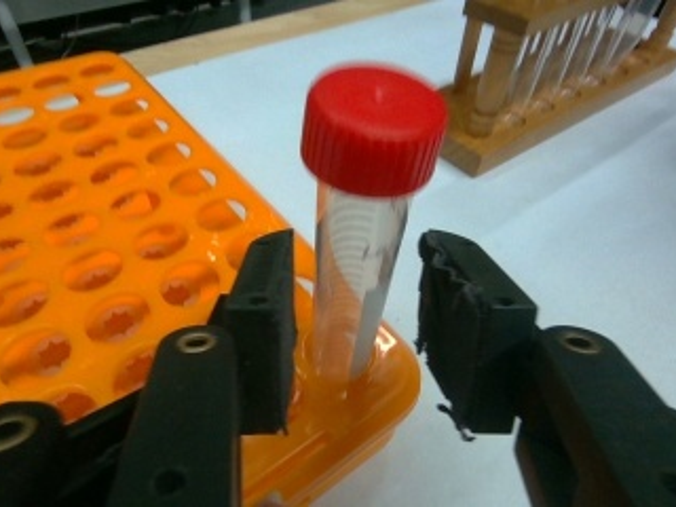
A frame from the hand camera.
How much distance separates the camera from the red cap in cm? Leave out the unit. -> 6.2
Would the red cap go between two walls 0.8 cm apart? Write 1 for yes and 0 for no. -> 0
Estimate the distance between the camera and the orange rack. Answer in cm. Leave out the unit. -> 15.8
